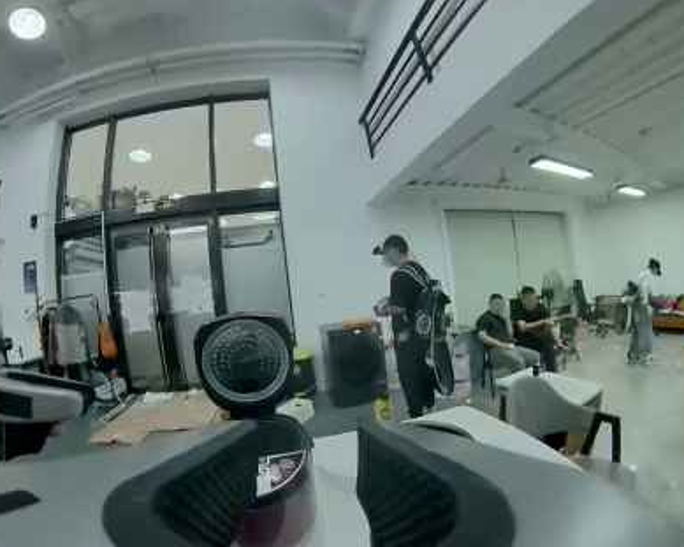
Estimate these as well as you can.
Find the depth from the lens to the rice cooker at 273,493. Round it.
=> 0.3 meters
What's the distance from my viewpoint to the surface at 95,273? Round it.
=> 2.8 meters
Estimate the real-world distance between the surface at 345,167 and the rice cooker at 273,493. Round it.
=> 3.8 meters
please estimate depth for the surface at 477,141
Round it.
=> 2.5 meters
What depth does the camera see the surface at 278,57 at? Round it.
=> 3.3 meters
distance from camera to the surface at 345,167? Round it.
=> 3.6 meters
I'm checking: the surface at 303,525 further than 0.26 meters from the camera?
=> yes
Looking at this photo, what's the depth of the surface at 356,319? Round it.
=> 3.2 meters
